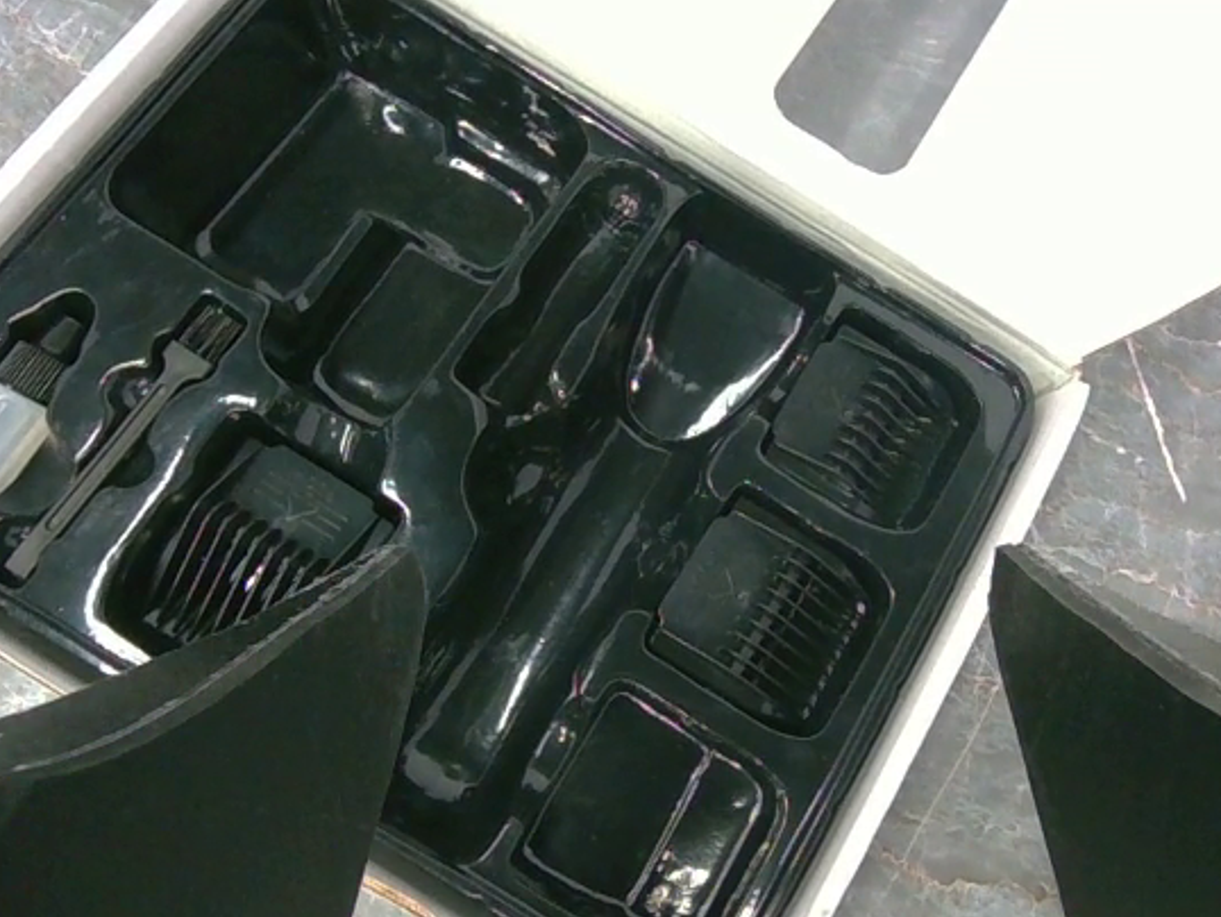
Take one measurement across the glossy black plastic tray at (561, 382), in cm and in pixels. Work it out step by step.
True span ≈ 25.1 cm
Edge pixels: (51, 206), (877, 729)
Span in the image = √((877 − 51)² + (729 − 206)²) = 978 px
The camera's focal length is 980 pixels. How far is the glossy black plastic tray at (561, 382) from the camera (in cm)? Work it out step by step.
Distance from the camera = focal length × true span ÷ span in the image = 980 × 25.1 ÷ 978 = 25.2 cm
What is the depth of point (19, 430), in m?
0.239
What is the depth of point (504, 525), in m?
0.265
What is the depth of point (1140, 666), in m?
0.098
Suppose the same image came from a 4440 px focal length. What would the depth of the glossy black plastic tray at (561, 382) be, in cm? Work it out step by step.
Distance from the camera = focal length × true span ÷ span in the image = 4440 × 25.1 ÷ 978 = 114.0 cm
